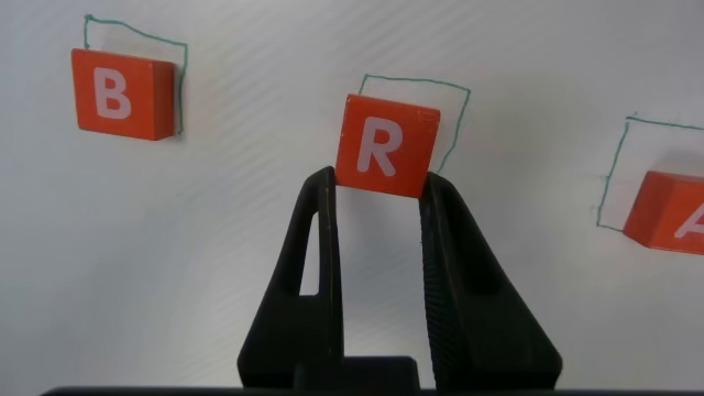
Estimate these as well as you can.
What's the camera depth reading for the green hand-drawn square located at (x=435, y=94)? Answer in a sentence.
Seen from the camera, the green hand-drawn square located at (x=435, y=94) lies at a depth of 13.9 centimeters.
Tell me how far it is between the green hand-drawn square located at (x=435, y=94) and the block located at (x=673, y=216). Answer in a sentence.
The green hand-drawn square located at (x=435, y=94) and the block located at (x=673, y=216) sit about 10.5 centimeters from each other.
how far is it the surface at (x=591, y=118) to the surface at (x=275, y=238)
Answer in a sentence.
Measured in 3D, the distance from the surface at (x=591, y=118) to the surface at (x=275, y=238) is 14.0 centimeters.
